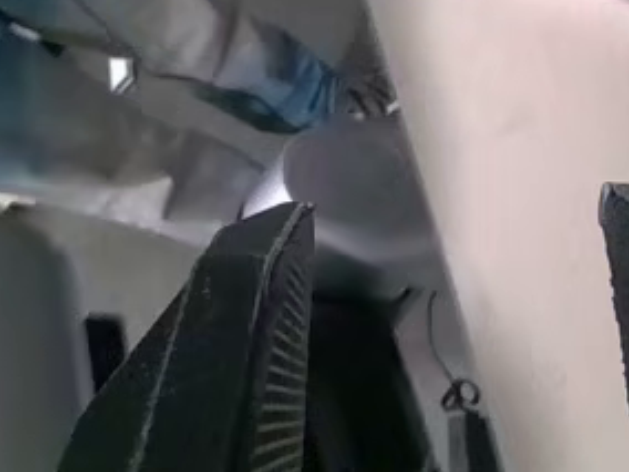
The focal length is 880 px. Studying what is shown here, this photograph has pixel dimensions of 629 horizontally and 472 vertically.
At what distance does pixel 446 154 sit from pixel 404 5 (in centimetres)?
5.2

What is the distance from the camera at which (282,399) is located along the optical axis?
7.4 cm

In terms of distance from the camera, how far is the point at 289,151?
1.434ft

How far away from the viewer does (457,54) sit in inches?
8.34

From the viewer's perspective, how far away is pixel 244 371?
69 mm

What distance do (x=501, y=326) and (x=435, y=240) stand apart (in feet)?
0.099

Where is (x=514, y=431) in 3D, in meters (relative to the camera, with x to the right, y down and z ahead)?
(0.039, 0.037, 0.170)

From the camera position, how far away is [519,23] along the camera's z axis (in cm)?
19.9

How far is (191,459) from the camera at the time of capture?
0.063m

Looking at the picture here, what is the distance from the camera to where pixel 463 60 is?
20.9cm

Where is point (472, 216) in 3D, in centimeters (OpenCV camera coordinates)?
(3.5, -0.5, 19.4)

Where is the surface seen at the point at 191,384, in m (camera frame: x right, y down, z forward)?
(-0.009, 0.011, 0.069)

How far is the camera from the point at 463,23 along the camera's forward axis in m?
0.213

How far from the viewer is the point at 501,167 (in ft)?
0.629
